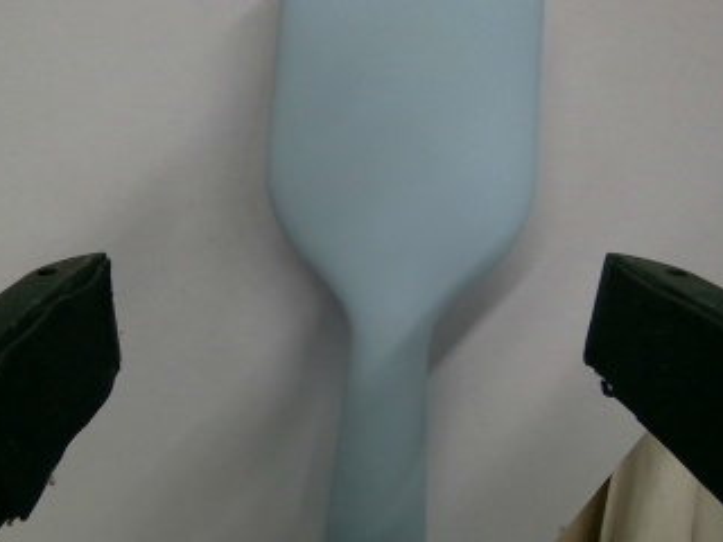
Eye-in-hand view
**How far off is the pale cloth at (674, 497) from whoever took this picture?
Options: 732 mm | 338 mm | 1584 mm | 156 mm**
156 mm

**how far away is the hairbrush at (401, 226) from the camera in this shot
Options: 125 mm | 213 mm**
125 mm

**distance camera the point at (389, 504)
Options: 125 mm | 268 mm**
125 mm

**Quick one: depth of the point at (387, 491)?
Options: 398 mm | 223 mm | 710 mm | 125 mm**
125 mm

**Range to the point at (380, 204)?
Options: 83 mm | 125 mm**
125 mm

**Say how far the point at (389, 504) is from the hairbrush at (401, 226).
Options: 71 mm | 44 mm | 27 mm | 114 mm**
71 mm

